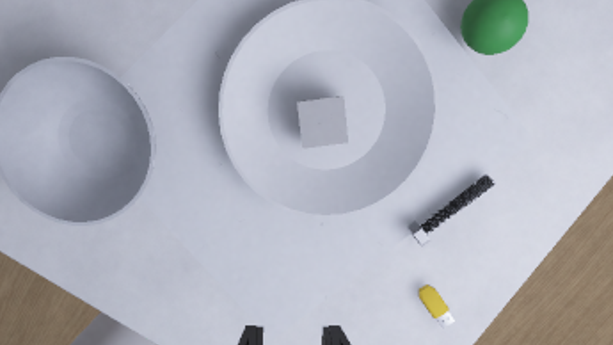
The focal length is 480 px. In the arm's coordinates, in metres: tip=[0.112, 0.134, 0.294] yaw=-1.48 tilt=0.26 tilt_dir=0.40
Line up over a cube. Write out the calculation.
Cube: pixel (322, 121)
Spot straight below the gripper: (299, 200)
Error right in the picture ≈ 0.015 m
Error up in the picture ≈ 0.063 m
Picture right, in the arm's axes = (cos(yaw), sin(yaw)) = (cos(-1.48), sin(-1.48)) = (0.091, -0.996)
Picture up, in the arm's axes = (-sin(yaw), cos(yaw)) = (0.996, 0.091)
Move = error right × picture right + error up × picture up = 0.015 × (0.091, -0.996) + 0.063 × (0.996, 0.091) = (0.064, -0.009) m
Target = tip + move = (0.112, 0.134) + (0.064, -0.009) = (0.176, 0.125) m
Distance to move = √(0.064² + (-0.009)²) = 0.065 m
Lined up before moving (within 0.02 m)? 0.065 ≥ 0.02, so no
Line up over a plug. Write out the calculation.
Plug: pixel (436, 304)
Spot straight below the gripper: (299, 200)
Error right in the picture ≈ 0.117 m
Error up in the picture ≈ -0.089 m
Picture right, in the arm's axes = (cos(yaw), sin(yaw)) = (cos(-1.48), sin(-1.48)) = (0.091, -0.996)
Picture up, in the arm's axes = (-sin(yaw), cos(yaw)) = (0.996, 0.091)
Move = error right × picture right + error up × picture up = 0.117 × (0.091, -0.996) + (-0.089) × (0.996, 0.091) = (-0.078, -0.125) m
Target = tip + move = (0.112, 0.134) + (-0.078, -0.125) = (0.034, 0.009) m
Distance to move = √((-0.078)² + (-0.125)²) = 0.147 m
Lined up before moving (within 0.02 m)? 0.147 ≥ 0.02, so no
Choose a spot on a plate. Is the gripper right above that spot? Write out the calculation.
Plate: pixel (329, 66)
Spot straight below the gripper: (299, 200)
Error right in the picture ≈ 0.020 m
Error up in the picture ≈ 0.104 m
Picture right, in the arm's axes = (cos(yaw), sin(yaw)) = (cos(-1.48), sin(-1.48)) = (0.091, -0.996)
Picture up, in the arm's axes = (-sin(yaw), cos(yaw)) = (0.996, 0.091)
Move = error right × picture right + error up × picture up = 0.020 × (0.091, -0.996) + 0.104 × (0.996, 0.091) = (0.105, -0.010) m
Target = tip + move = (0.112, 0.134) + (0.105, -0.010) = (0.217, 0.124) m
Distance to move = √(0.105² + (-0.010)²) = 0.105 m
Lined up (within 0.02 m)? 0.105 ≥ 0.02, so no
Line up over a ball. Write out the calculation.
Ball: pixel (494, 22)
Spot straight below the gripper: (299, 200)
Error right in the picture ≈ 0.128 m
Error up in the picture ≈ 0.132 m
Picture right, in the arm's axes = (cos(yaw), sin(yaw)) = (cos(-1.48), sin(-1.48)) = (0.091, -0.996)
Picture up, in the arm's axes = (-sin(yaw), cos(yaw)) = (0.996, 0.091)
Move = error right × picture right + error up × picture up = 0.128 × (0.091, -0.996) + 0.132 × (0.996, 0.091) = (0.143, -0.115) m
Target = tip + move = (0.112, 0.134) + (0.143, -0.115) = (0.255, 0.019) m
Distance to move = √(0.143² + (-0.115)²) = 0.184 m
Lined up before moving (within 0.02 m)? 0.184 ≥ 0.02, so no
